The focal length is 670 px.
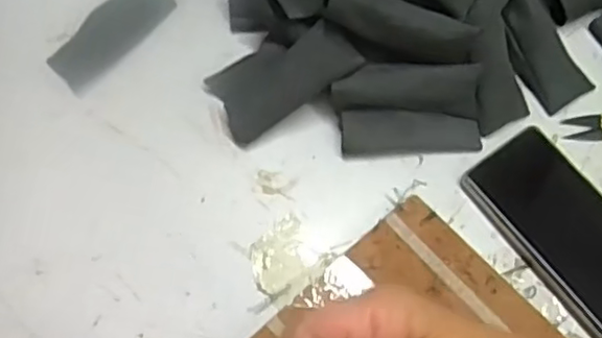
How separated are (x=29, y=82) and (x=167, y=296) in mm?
204

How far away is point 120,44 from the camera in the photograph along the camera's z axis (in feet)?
1.81

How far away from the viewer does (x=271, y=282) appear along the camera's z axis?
0.46 meters

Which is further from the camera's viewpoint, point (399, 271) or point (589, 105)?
point (589, 105)

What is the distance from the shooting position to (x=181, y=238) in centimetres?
48.5

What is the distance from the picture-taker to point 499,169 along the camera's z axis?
838 millimetres

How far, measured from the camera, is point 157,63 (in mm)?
544

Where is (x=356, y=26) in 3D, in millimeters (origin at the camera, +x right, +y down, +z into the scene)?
(39, -95, 462)

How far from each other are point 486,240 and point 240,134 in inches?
7.74

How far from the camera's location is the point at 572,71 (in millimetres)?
507

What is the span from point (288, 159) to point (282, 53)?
0.08m

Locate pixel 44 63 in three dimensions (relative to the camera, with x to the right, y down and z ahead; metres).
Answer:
(-0.191, -0.078, 0.555)

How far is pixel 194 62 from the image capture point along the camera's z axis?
21.31 inches

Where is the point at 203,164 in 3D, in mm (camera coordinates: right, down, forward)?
(-69, -2, 510)

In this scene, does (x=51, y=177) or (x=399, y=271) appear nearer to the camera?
(x=399, y=271)

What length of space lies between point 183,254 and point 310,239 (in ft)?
0.29

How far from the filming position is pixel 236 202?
0.49 meters

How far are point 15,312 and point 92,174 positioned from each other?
11.0 cm

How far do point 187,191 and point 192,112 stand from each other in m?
0.06

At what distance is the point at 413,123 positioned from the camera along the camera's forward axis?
19.57 inches
